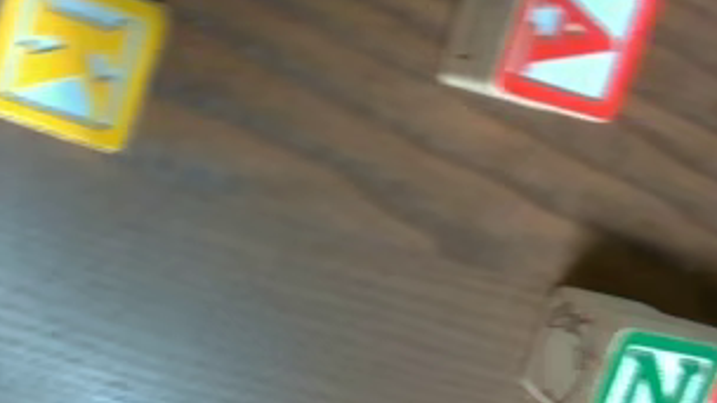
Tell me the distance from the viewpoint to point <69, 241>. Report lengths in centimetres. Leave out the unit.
17.9
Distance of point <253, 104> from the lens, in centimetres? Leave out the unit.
18.5
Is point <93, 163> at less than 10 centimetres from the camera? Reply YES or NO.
NO
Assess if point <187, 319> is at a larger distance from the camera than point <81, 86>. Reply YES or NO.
YES
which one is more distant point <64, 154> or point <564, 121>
point <564, 121>
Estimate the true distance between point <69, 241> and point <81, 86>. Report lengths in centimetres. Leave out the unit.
5.1
